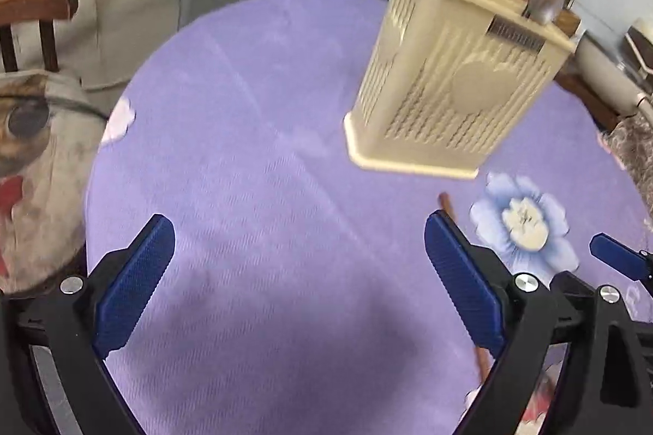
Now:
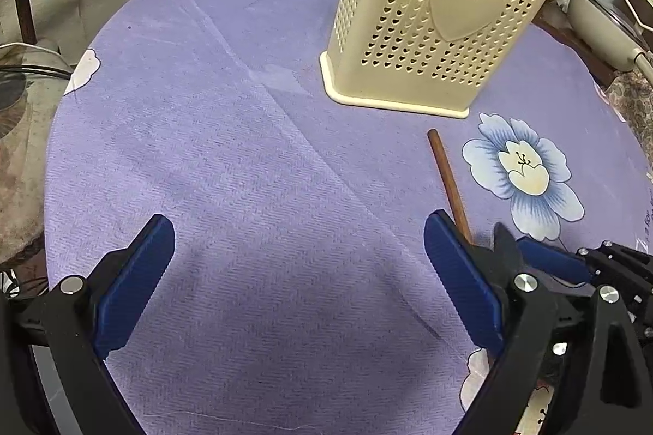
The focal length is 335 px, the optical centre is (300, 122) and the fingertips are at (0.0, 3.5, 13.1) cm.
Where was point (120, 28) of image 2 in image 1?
[152, 79]
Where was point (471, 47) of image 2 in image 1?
[484, 119]
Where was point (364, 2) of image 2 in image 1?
[392, 81]
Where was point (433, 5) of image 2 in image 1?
[454, 84]
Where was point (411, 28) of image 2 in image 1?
[432, 104]
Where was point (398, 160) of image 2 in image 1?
[413, 222]
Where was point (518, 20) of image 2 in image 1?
[529, 95]
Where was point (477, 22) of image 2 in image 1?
[492, 98]
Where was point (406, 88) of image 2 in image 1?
[423, 156]
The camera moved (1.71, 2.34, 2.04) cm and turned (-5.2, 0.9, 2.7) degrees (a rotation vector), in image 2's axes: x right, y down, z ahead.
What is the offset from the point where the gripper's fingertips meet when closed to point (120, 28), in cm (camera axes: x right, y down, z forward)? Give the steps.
In image 1: (152, 79)
Lens distortion: too large to triangulate
Estimated depth ~ 25.6 cm
Right of the camera ~ -15.8 cm
Down from the camera ~ -8.3 cm
Offset = (right, down, depth) - fingertips = (-15.8, -8.3, 25.6) - (0.0, 3.5, 13.1) = (-15.8, -11.8, 12.5) cm
Would the fingertips close on that exact spot? no
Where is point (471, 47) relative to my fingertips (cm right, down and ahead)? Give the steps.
In image 1: (484, 119)
Lens distortion: too large to triangulate
Estimated depth ~ 21.7 cm
Right of the camera ~ 12.4 cm
Down from the camera ~ -5.4 cm
Offset = (right, down, depth) - fingertips = (12.4, -5.4, 21.7) - (0.0, 3.5, 13.1) = (12.4, -8.9, 8.6) cm
Would the fingertips close on that exact spot? no
